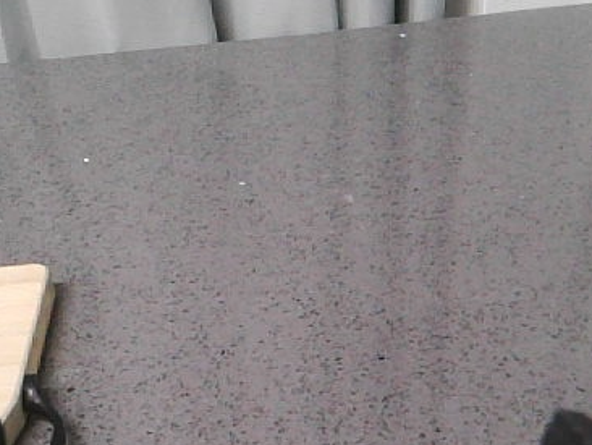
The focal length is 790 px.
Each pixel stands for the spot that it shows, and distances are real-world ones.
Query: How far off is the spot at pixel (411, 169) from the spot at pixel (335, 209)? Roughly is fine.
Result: around 0.07 metres
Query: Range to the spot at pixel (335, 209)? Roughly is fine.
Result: around 0.49 metres
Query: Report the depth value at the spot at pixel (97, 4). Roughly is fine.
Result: around 0.70 metres
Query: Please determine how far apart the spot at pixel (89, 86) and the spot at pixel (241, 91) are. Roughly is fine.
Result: around 0.13 metres
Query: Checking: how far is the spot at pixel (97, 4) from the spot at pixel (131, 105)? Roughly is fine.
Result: around 0.13 metres
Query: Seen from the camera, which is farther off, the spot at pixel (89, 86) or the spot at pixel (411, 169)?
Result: the spot at pixel (89, 86)
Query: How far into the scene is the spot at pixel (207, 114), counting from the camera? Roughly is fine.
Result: around 0.60 metres
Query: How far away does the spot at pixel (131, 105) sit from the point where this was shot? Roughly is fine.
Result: around 0.62 metres
